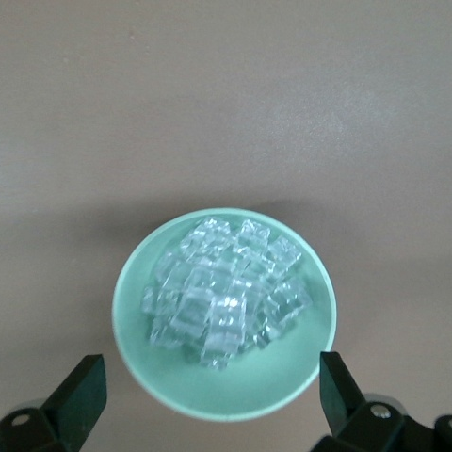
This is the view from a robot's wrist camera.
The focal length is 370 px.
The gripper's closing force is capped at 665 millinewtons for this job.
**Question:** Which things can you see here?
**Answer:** A bowl, clear cubes, gripper fingers, a plain surface

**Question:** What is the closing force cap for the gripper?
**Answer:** The closing force is capped at 665 millinewtons.

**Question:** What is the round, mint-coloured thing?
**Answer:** A bowl

**Question:** Estimate how much forward motion is left before the fingertips draw level with the pale green bowl at pixel column 216, row 401. In centimetres, please.
**Answer:** 7.4

**Question:** To line the tool tip up with the pale green bowl at pixel column 216, row 401, do you move up or down in the image?
**Answer:** down

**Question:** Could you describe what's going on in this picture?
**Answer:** A pale green bowl filled with clear, ice-like cubes sits on a plain greyish-beige surface. Two black gripper fingers reach in from the bottom corners of the view.

